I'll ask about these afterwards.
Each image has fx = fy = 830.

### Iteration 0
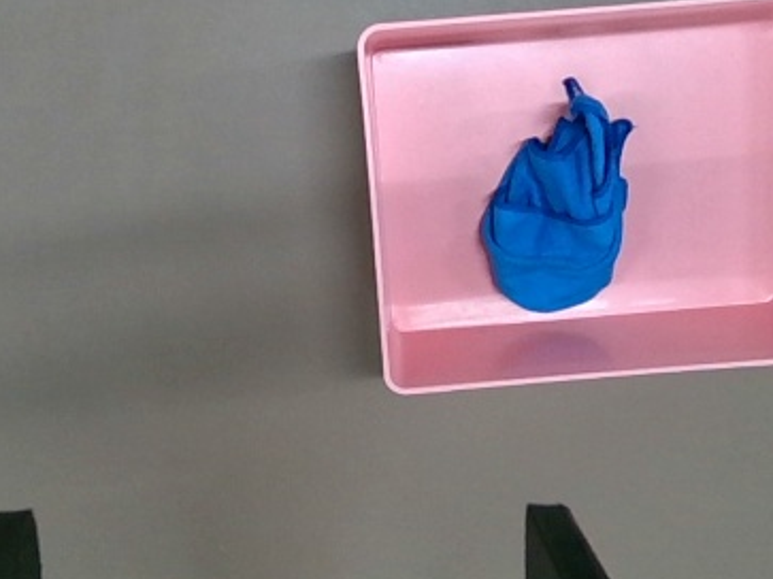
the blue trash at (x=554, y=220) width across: 0.10 m
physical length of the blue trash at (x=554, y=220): 0.15 m
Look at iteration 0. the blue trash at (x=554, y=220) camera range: 0.60 m

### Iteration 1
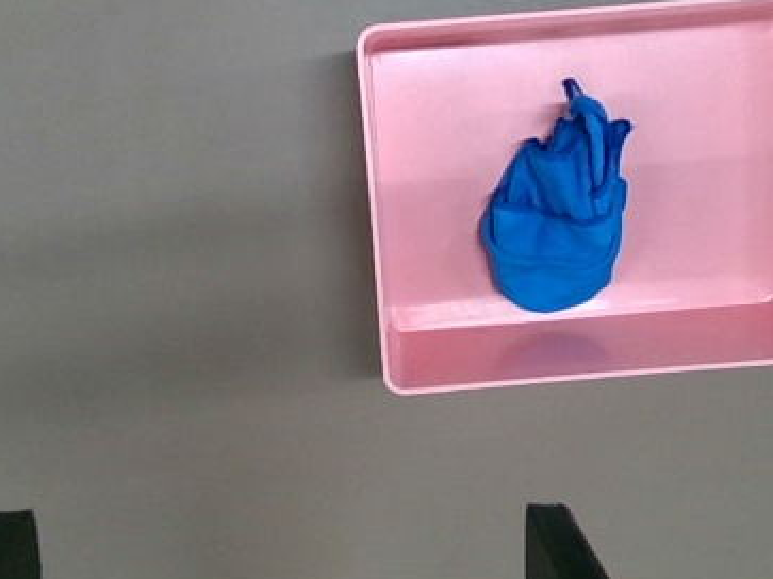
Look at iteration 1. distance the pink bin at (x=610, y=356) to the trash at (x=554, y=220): 0.10 m
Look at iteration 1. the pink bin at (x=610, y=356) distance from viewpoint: 0.57 m
